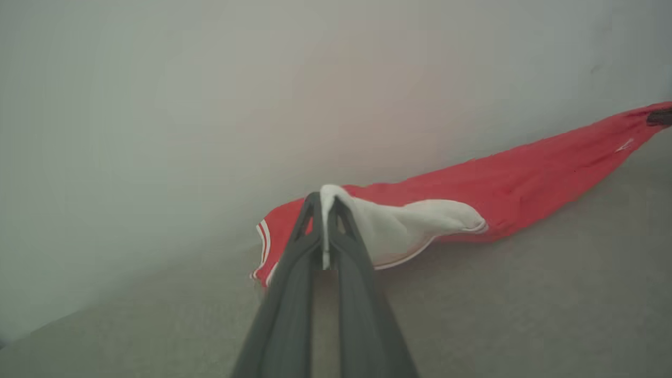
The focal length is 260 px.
- What is the depth value of the spot at <517, 245>?
- roughly 24.0 centimetres
- Which one is deeper in the image, the spot at <59, 138> or the spot at <130, 214>?
- the spot at <130, 214>
- Distance of the spot at <517, 245> relative to the spot at <562, 194>?
- roughly 9.4 centimetres
- Estimate the distance between the camera and the spot at <540, 191>.
- roughly 27.7 centimetres
- How much further away from here is the spot at <192, 139> than the spot at <513, 333>?
- roughly 21.4 centimetres
